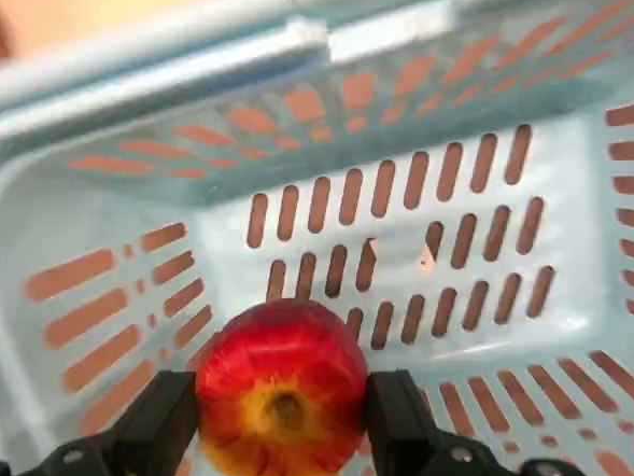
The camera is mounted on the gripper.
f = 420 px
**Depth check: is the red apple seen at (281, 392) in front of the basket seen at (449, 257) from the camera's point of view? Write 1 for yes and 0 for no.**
1

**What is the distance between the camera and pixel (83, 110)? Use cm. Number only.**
10.5

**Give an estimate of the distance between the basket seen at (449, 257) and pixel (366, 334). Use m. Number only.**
0.078

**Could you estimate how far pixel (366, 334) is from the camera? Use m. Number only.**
0.293

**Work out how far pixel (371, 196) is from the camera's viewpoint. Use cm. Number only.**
27.6

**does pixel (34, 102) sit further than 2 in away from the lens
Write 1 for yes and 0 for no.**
1

